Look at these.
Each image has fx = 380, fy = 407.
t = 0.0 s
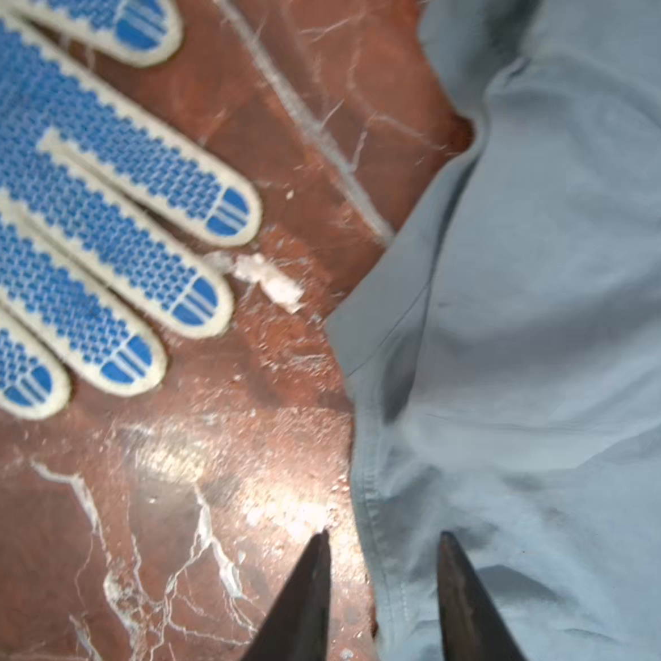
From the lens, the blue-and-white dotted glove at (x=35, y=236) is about 14.5 centimeters away.
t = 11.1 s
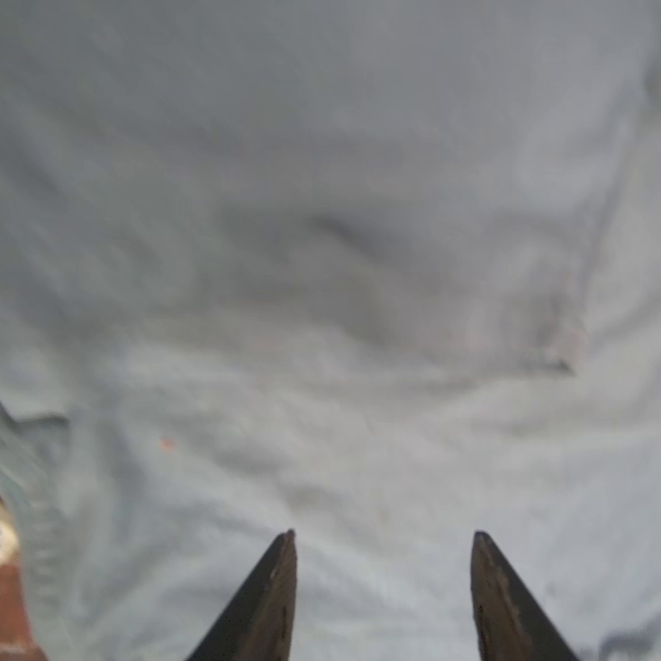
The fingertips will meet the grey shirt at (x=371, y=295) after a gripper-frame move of 0.3 centimeters to the left, 3.6 centimeters up and 7.5 centimeters forward.
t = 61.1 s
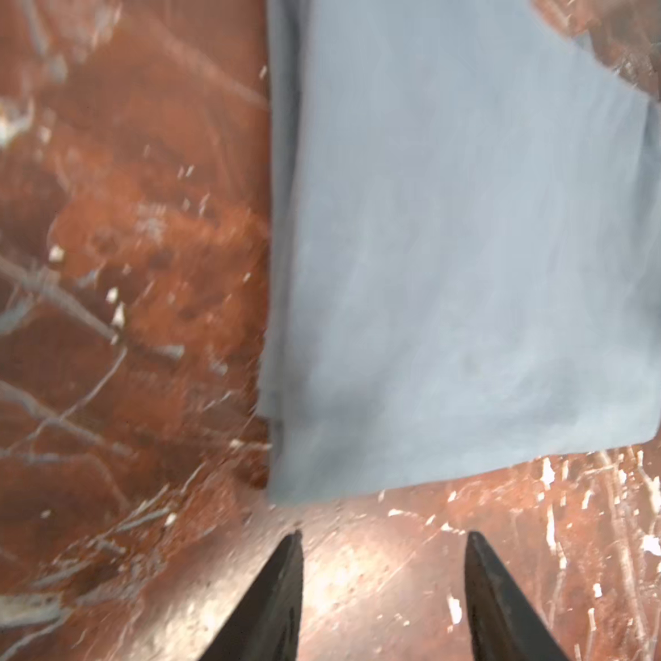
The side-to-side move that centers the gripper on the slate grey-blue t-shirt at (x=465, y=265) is 3.3 centimeters to the right.
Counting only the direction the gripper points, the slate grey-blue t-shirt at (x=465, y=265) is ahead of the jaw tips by 8.0 centimeters.
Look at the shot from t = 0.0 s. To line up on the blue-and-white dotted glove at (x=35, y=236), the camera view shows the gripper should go up.
